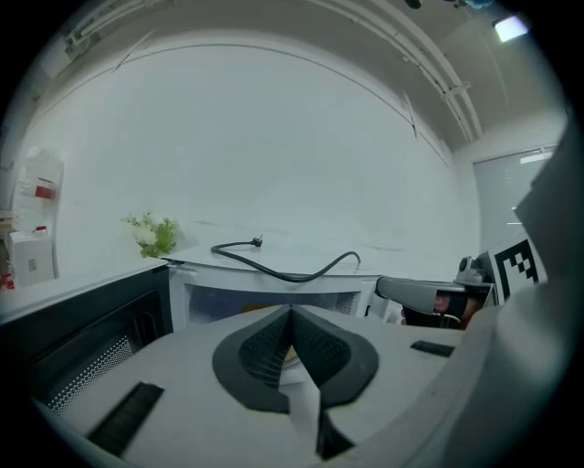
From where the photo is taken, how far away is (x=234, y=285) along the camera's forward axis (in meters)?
0.17

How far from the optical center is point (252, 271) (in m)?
0.17

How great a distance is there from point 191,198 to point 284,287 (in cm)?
46.3

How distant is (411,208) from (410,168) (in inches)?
11.72

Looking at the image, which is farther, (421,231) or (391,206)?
(421,231)

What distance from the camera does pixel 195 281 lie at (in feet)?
0.51

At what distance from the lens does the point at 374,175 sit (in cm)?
62.6

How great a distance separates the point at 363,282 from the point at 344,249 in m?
0.35

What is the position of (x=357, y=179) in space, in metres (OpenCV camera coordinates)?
(0.304, -0.258, 0.593)

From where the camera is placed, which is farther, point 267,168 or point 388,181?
point 388,181

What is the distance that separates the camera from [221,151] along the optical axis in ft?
1.44

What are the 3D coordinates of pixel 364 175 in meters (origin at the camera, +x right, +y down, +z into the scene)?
(0.353, -0.287, 0.606)

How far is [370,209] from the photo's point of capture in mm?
613

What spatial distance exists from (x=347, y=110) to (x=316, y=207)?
0.64 meters

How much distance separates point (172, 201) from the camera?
39.8cm

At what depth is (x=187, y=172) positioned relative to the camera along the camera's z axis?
1.342ft

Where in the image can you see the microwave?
(275, 295)

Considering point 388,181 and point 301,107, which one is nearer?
point 301,107
